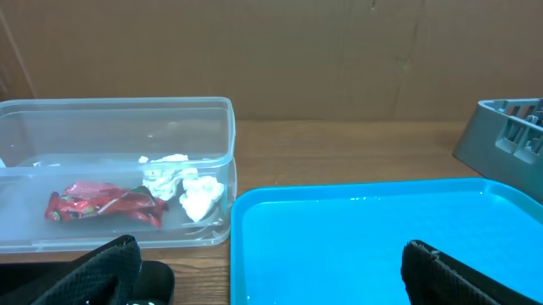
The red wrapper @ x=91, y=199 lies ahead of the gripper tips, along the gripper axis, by 16.2 cm.
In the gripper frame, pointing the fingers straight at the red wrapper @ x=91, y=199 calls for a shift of 18.7 cm left and 9.5 cm down.
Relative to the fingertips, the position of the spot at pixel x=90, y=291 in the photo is lower.
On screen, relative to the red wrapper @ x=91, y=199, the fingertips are lower.
